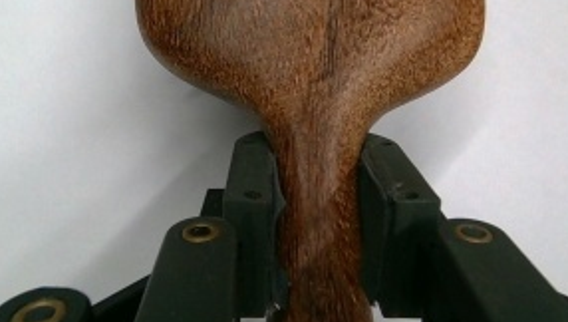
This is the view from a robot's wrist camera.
<question>How far into the scene is the surface at 388,287, counting from the camera?</question>
<answer>~7.9 cm</answer>
<question>Which is more close to camera, the wooden hairbrush at pixel 310,58 or the surface at 205,108?</question>
<answer>The wooden hairbrush at pixel 310,58</answer>
<question>Distance of the surface at 296,4 from camera < 21 cm? Yes or no?</question>
<answer>Yes</answer>
<question>How much distance separates the camera from the surface at 18,219?</question>
<answer>~11.6 cm</answer>
